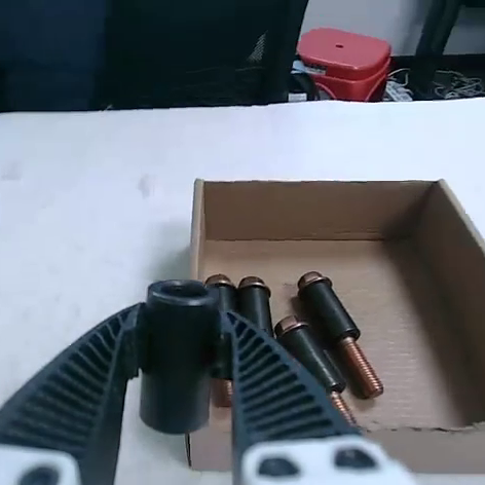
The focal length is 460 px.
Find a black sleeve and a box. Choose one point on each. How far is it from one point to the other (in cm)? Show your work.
Black sleeve: pixel (178, 348), depth ≈ 12.2 cm
Box: pixel (473, 256), depth ≈ 24.5 cm
Difference across the image ≈ 15.2 cm
Depth difference = 24.5 - 12.2 = 12.3 cm
Distance = √(difference across the image² + depth difference²) = √(15.2² + 12.3²) = 19.6 cm
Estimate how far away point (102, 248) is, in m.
0.315
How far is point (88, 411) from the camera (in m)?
0.091
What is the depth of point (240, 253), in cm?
30.5
